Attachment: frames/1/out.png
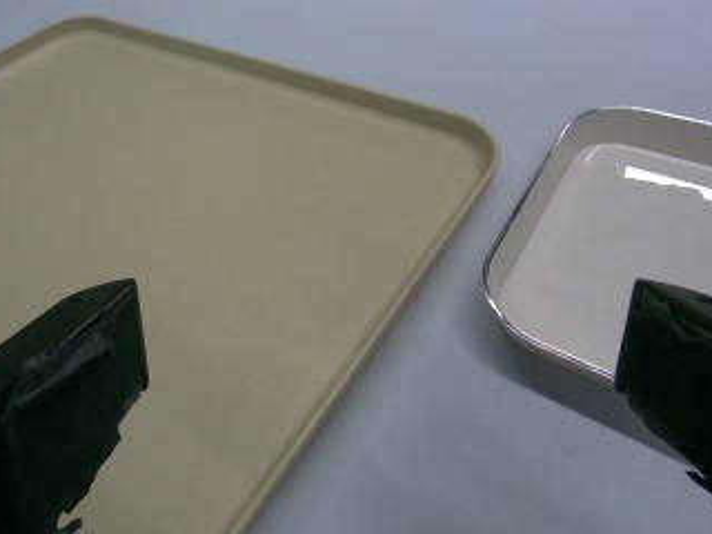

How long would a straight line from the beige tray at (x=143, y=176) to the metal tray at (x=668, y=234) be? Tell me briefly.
approx 261 millimeters
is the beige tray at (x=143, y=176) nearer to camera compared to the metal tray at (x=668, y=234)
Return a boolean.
False
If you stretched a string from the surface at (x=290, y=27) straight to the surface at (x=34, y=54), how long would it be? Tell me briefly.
Roughly 205 millimeters.
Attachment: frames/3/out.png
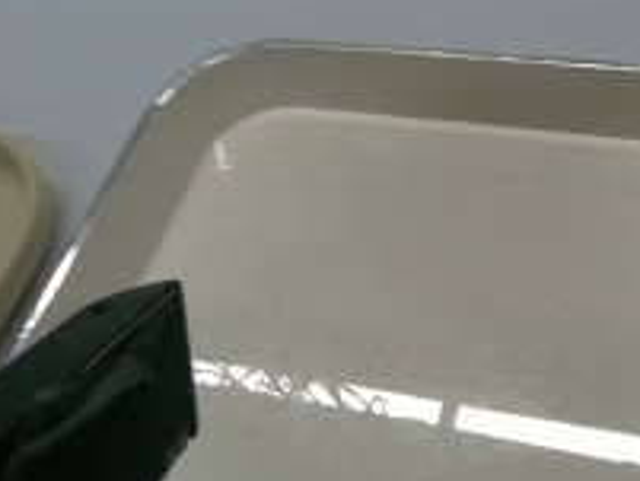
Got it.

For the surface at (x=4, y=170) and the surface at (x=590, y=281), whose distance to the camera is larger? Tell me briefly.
The surface at (x=4, y=170), it's more distant.
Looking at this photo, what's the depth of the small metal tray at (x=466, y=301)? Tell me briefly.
153 millimeters, roughly.
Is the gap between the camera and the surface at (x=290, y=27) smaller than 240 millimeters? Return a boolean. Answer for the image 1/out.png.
False
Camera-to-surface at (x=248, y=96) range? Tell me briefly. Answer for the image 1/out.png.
Roughly 302 millimeters from the viewpoint.
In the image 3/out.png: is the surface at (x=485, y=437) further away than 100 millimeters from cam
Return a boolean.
True
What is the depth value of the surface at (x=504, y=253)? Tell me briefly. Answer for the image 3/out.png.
Estimated at 156 millimeters.
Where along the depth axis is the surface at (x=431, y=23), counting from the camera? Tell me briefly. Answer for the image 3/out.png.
I'd say 202 millimeters.
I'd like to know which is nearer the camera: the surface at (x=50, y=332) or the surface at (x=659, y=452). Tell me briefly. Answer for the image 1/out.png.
The surface at (x=50, y=332) is the nearer one.
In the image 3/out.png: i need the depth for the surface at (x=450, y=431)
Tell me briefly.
I'd say 140 millimeters.
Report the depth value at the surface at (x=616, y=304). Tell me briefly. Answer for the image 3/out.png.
Depth: 142 millimeters.
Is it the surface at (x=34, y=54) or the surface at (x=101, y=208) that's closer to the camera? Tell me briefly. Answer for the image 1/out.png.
the surface at (x=101, y=208)
